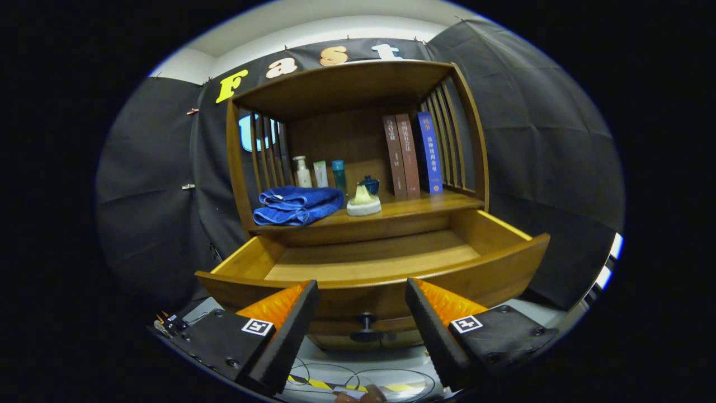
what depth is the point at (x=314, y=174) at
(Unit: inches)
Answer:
~26.1 inches
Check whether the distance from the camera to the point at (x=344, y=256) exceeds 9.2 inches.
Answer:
Yes
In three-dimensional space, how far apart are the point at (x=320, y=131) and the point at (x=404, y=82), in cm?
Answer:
~38.1 centimetres
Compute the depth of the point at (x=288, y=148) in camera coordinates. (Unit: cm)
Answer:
~63.3 centimetres
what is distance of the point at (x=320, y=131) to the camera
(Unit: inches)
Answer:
~25.0 inches
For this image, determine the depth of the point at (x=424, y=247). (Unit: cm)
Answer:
~42.3 centimetres
